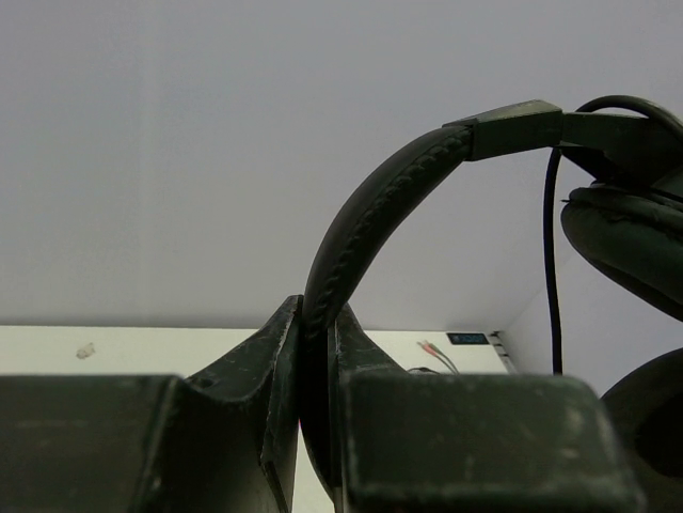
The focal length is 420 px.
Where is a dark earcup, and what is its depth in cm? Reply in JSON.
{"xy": [630, 234], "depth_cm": 11.5}
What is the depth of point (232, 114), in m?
0.531
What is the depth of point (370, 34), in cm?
50.0
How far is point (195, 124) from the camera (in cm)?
52.8
